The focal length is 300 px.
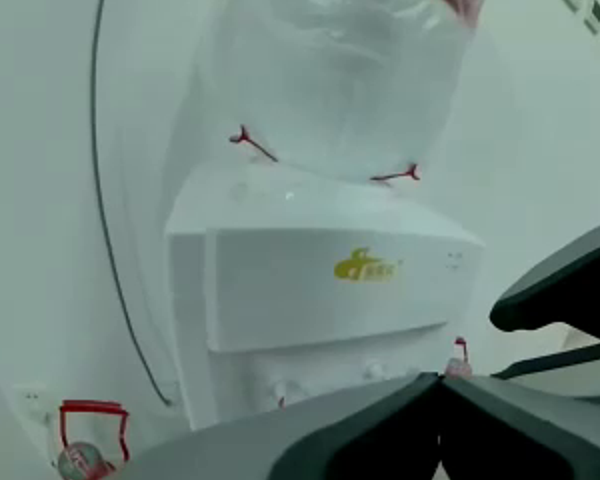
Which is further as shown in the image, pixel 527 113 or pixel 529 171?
pixel 529 171

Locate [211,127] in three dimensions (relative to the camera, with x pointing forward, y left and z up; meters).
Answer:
(0.431, 0.128, 0.152)

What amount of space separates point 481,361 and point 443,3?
99.5 centimetres

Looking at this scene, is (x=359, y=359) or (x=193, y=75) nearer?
(x=359, y=359)

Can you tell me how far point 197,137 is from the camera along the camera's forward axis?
1.421 ft

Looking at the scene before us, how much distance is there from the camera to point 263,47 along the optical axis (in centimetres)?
23.9

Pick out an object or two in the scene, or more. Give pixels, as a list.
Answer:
- water dispenser [321,305]

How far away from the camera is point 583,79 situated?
513mm

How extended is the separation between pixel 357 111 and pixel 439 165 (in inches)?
13.66

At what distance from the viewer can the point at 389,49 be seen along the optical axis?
21.5 centimetres

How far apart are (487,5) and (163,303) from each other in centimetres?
78.6

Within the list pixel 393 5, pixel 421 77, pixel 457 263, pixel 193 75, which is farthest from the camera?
pixel 193 75

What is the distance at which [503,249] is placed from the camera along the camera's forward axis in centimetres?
66.4

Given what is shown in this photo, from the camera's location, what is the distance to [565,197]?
65.9 cm

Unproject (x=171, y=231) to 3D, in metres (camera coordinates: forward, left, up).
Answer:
(0.211, 0.085, 0.006)

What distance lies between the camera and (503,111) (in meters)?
0.511

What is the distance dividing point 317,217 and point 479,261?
0.178 meters

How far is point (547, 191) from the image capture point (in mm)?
630
